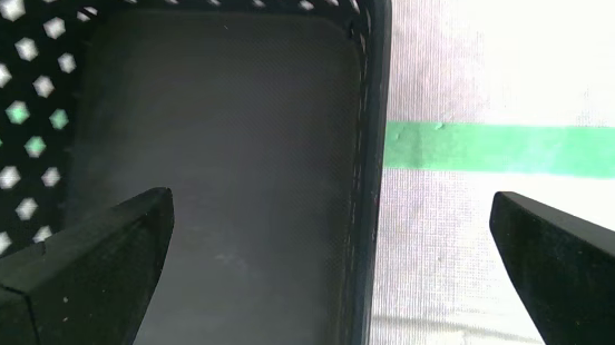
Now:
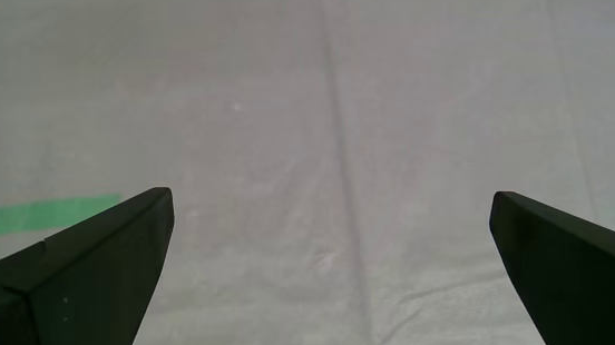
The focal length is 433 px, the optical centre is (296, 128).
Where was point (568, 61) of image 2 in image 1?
out of view
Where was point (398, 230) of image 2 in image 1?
out of view
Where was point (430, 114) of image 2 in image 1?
out of view
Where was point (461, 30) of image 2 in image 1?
out of view
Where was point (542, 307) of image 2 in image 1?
on the gripper
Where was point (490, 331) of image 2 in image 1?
out of view
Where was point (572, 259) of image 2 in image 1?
on the gripper
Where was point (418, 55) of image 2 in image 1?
out of view
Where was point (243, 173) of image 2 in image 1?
out of view
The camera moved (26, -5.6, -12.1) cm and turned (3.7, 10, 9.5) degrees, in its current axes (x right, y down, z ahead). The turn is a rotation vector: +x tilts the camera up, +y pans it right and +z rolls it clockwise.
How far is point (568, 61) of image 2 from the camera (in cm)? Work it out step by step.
Same point in image 1: out of view, so can't triangulate
Depth ≈ 31.9 cm
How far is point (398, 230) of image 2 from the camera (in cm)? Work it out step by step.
Same point in image 1: out of view, so can't triangulate
Depth ≈ 30.0 cm
